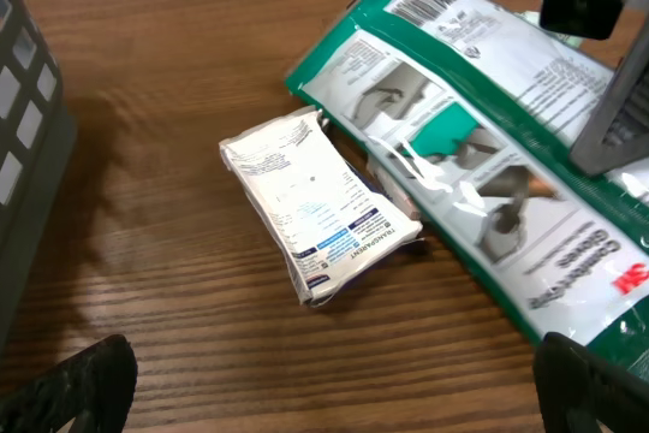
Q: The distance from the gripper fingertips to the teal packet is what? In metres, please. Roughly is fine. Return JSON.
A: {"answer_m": 0.15}
